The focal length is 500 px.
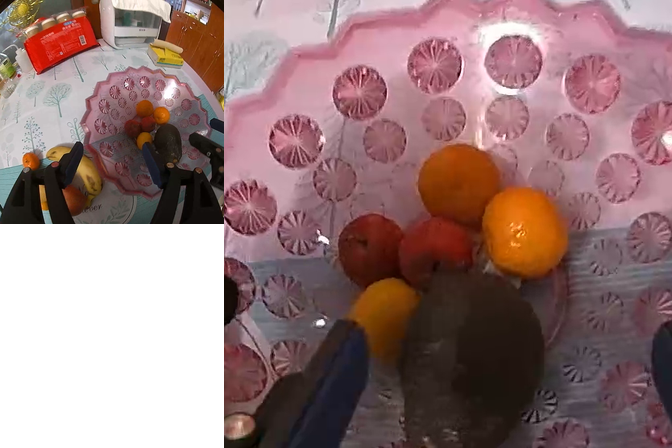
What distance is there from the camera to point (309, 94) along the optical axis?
25.0 cm

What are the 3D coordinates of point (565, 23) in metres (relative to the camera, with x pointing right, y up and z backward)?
(0.057, 0.100, -0.225)

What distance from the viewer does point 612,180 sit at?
0.225 m

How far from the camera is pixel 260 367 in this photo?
203mm

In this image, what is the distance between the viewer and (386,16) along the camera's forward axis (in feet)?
0.810

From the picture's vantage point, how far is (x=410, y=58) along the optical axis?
0.831ft

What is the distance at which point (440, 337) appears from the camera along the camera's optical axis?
6.90 inches

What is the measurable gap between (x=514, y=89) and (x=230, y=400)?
0.664ft

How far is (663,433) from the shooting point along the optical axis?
0.151m

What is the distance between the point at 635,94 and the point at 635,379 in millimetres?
130

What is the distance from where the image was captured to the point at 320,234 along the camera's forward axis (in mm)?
251

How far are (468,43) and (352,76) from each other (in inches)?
2.54

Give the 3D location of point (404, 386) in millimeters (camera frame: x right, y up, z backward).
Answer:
(-17, -60, -176)

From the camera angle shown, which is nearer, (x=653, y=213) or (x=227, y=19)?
(x=653, y=213)

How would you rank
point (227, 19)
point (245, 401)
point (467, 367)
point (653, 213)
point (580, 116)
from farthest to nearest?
point (227, 19) → point (580, 116) → point (653, 213) → point (245, 401) → point (467, 367)

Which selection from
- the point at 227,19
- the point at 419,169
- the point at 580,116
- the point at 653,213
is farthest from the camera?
the point at 227,19

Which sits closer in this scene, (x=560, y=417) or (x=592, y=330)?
(x=560, y=417)

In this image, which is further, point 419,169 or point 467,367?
point 419,169

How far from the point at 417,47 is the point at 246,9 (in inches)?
10.21

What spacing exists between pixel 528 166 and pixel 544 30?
7.1 cm

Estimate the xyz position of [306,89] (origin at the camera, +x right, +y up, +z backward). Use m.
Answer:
(-0.077, 0.070, -0.249)

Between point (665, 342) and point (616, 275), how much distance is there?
0.117 metres

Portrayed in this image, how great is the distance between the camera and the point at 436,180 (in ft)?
0.759
